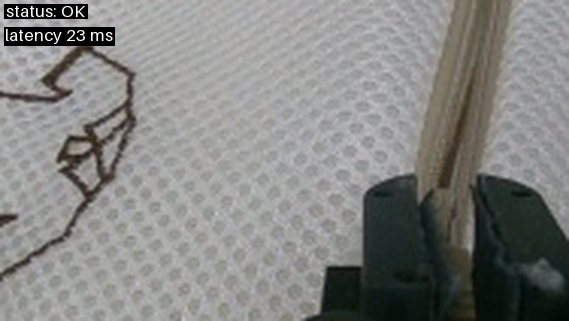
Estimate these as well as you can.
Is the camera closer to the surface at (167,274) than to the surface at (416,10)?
Yes

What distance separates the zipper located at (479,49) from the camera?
The depth is 154 millimetres.

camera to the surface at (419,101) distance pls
150 millimetres.

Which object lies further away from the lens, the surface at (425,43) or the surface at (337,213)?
The surface at (425,43) is the more distant one.

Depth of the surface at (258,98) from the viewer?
Roughly 162 millimetres from the viewpoint.

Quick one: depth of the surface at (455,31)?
I'd estimate 158 millimetres.

